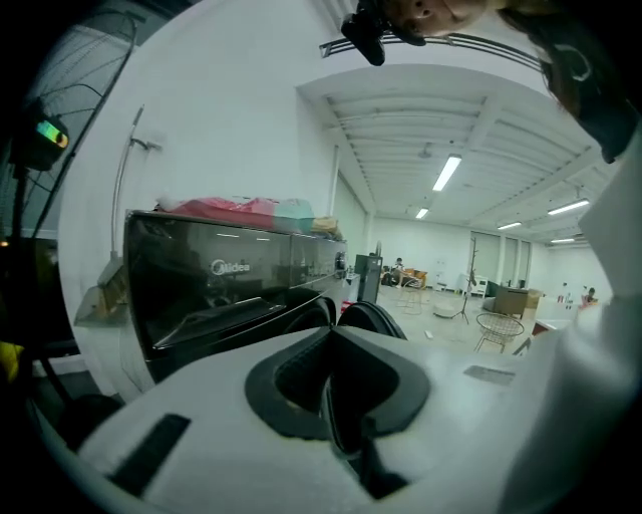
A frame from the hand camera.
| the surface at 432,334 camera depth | 187 cm |
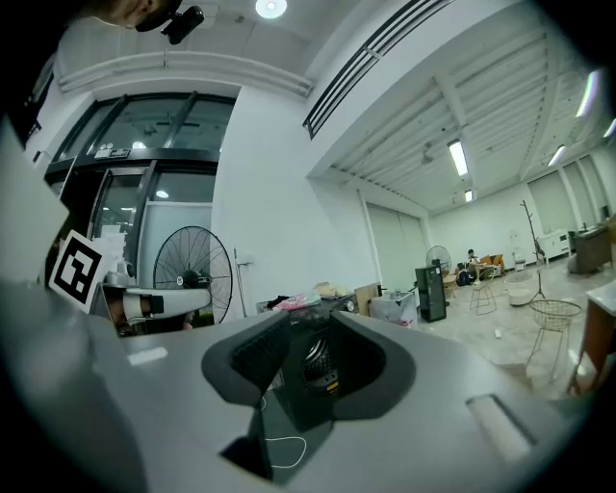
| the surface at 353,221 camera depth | 227 cm |
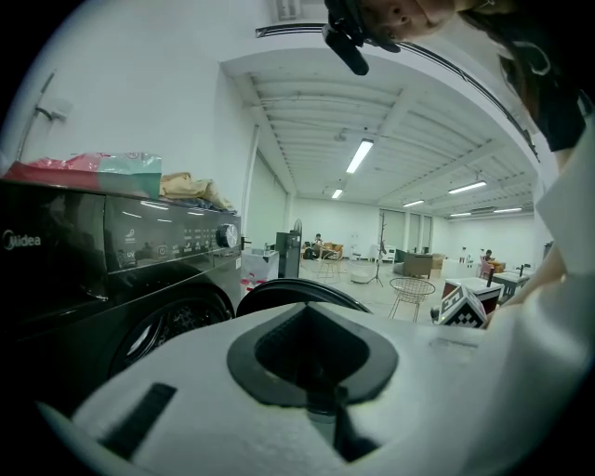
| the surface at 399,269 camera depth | 395 cm |
